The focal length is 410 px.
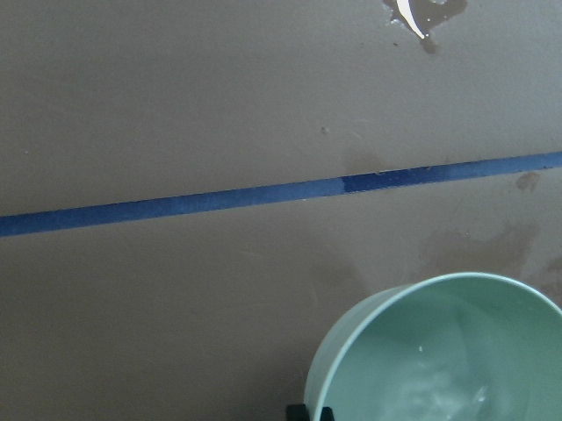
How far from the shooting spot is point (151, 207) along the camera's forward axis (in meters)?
0.21

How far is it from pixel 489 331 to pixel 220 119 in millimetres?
171

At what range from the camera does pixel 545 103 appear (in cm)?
26.2

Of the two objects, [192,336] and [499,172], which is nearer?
[192,336]

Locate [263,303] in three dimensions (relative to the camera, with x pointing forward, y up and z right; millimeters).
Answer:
(218, -49, -9)

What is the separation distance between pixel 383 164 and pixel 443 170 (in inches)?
1.53

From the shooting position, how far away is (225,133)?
21.8 centimetres

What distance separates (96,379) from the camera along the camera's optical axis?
0.653 ft

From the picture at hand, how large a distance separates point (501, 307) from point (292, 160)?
0.411ft

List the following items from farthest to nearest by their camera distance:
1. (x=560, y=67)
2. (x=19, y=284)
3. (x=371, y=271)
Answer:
(x=560, y=67)
(x=371, y=271)
(x=19, y=284)

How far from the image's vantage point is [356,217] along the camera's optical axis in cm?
23.1

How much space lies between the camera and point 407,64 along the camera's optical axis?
0.24 meters

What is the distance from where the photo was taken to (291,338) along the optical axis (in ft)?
0.72

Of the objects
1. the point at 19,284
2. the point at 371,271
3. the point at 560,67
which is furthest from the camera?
the point at 560,67

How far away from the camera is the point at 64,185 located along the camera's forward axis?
200mm

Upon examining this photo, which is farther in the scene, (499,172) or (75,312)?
(499,172)

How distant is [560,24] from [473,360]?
0.23 meters

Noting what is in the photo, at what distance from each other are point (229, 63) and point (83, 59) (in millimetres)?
73

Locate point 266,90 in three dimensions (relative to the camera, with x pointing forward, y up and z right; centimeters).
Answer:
(22.3, 6.7, -0.8)

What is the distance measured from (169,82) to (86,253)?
9.6 cm

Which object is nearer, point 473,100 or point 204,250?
point 204,250

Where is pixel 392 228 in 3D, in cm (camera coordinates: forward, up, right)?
(23.5, -0.9, 6.4)

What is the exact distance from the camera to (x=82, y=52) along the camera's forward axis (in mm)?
204
